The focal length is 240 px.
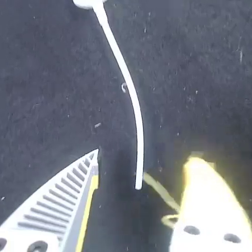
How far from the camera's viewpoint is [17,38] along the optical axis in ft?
0.485

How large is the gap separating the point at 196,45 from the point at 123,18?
4.6 centimetres

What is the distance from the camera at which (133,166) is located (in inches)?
5.64

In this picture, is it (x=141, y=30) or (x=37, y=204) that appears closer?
(x=37, y=204)

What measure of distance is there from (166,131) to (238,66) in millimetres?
56

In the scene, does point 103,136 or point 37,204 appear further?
point 103,136

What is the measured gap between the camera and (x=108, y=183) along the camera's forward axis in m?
0.145

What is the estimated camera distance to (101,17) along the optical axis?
143 millimetres

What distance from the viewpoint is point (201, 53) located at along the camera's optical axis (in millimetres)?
139

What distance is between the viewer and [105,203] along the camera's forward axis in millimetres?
145

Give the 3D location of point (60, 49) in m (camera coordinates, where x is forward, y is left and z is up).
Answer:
(0.146, 0.040, 0.047)

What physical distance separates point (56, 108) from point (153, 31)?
7.5cm

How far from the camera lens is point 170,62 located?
0.462 feet

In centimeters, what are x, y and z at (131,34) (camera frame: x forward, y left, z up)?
(14.2, -0.4, 5.5)

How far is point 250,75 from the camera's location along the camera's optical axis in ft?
0.451

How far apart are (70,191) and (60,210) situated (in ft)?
0.035

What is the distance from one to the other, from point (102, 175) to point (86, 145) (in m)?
0.020

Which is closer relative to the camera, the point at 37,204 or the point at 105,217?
the point at 37,204

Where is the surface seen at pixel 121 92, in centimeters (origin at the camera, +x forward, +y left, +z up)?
(14.3, 0.2, 2.0)

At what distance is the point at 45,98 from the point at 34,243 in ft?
0.313

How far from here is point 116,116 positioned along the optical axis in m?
0.144
